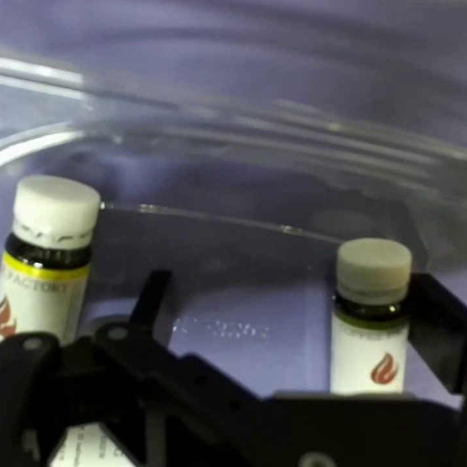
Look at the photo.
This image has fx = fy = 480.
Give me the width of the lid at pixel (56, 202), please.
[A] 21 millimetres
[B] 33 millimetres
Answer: [A]
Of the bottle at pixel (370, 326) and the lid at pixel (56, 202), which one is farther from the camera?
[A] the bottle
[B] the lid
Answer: [A]
